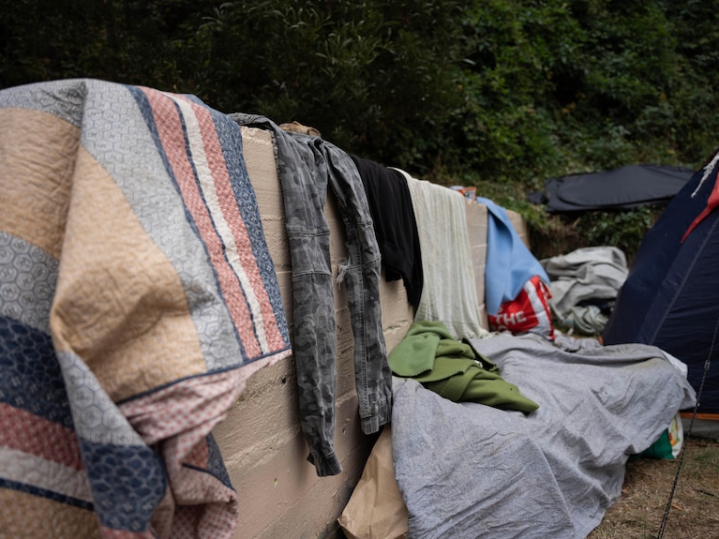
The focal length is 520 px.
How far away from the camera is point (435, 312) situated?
118 inches

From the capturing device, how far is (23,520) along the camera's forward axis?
34.3 inches

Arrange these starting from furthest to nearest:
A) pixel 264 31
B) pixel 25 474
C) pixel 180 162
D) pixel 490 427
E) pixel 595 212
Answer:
1. pixel 595 212
2. pixel 264 31
3. pixel 490 427
4. pixel 180 162
5. pixel 25 474

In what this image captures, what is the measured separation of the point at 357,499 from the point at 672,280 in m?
2.57

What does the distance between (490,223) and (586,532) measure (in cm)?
256

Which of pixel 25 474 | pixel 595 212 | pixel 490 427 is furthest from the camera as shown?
pixel 595 212

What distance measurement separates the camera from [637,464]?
2.75 metres

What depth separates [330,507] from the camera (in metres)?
2.00

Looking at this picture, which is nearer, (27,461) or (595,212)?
(27,461)

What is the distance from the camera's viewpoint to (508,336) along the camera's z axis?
10.4ft

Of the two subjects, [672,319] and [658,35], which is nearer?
[672,319]

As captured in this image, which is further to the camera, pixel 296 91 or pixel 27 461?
pixel 296 91

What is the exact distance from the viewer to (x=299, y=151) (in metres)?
1.77

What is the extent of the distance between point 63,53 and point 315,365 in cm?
393

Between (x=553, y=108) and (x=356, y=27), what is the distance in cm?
534

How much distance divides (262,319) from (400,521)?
1.09 m

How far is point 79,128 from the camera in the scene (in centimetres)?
102

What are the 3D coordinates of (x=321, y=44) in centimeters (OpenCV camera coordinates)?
(-29, -169, 395)

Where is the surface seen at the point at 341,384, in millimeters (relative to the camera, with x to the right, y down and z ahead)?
(-68, 444, 2021)

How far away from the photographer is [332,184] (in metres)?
1.94

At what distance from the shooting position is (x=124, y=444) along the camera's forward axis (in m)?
0.81

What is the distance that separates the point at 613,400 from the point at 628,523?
0.53m

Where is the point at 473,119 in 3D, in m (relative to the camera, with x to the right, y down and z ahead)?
(1.48, -1.94, 6.75)
